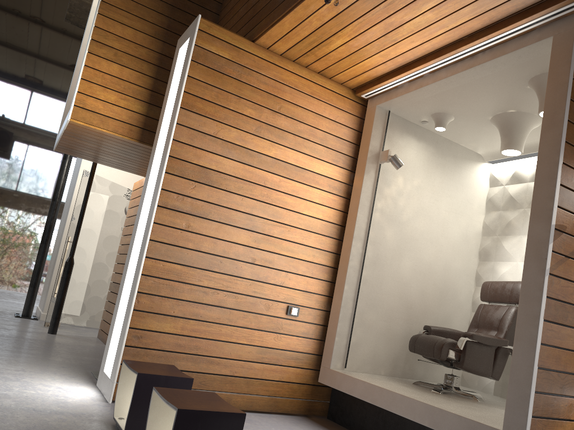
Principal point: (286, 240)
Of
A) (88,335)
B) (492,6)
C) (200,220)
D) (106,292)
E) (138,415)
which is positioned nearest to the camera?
(138,415)

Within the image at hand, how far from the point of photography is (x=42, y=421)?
114 inches

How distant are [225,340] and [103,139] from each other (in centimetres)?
249

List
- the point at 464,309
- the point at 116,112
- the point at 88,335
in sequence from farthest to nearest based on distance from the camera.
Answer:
1. the point at 88,335
2. the point at 464,309
3. the point at 116,112

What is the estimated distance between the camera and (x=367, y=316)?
4.55 meters

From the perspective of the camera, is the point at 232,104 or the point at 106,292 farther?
the point at 106,292

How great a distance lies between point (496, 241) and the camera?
5.17 meters

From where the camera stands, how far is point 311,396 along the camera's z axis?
444 centimetres

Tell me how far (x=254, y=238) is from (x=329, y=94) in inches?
61.2

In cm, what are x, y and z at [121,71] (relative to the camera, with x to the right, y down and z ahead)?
(-161, -164, 483)

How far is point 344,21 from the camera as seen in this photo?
3680mm

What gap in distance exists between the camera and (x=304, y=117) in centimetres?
447

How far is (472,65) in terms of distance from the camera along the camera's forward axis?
3.70 meters

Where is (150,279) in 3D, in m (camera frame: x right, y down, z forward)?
(-1.03, 0.30, 3.76)

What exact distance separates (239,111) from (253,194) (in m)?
0.70

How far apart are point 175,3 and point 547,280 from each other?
4393 mm

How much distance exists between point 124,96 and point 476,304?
414 centimetres

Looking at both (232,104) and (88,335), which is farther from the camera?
(88,335)

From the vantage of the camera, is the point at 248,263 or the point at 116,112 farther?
the point at 116,112

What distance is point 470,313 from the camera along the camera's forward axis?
17.1 ft

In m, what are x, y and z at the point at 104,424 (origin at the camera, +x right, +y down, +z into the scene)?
(-1.13, 1.14, 3.07)

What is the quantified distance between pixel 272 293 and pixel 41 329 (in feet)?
13.4

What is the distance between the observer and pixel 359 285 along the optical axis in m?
4.48
